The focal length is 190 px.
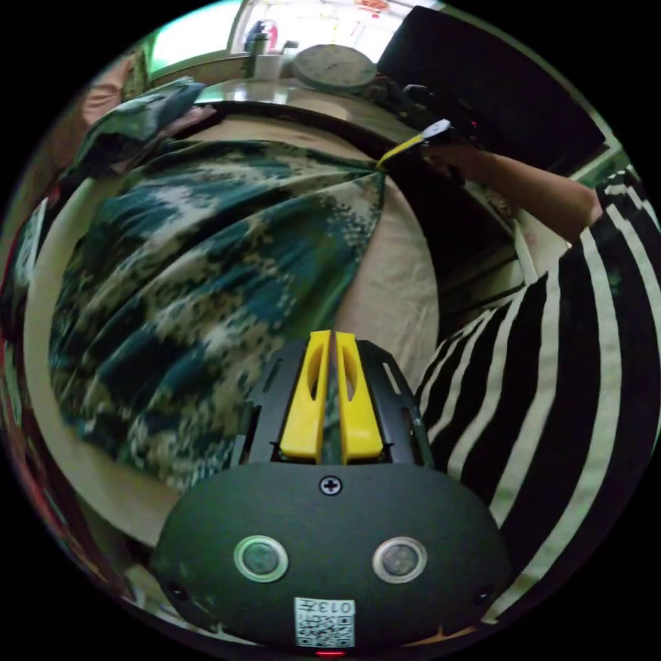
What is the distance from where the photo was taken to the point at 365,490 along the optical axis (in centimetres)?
4.4
